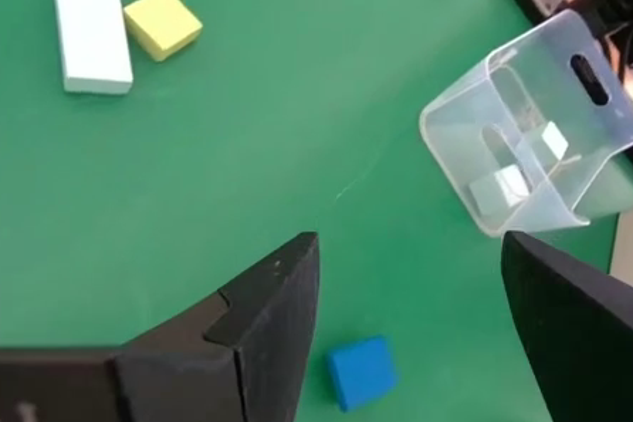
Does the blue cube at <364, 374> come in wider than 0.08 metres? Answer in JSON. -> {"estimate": false}
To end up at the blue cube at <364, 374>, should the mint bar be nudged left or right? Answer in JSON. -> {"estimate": "right"}
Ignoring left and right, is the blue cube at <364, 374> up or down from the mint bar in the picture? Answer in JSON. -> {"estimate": "down"}
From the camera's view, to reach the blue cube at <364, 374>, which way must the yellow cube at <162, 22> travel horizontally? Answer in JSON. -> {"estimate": "right"}
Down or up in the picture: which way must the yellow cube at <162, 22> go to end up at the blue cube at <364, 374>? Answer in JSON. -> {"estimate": "down"}
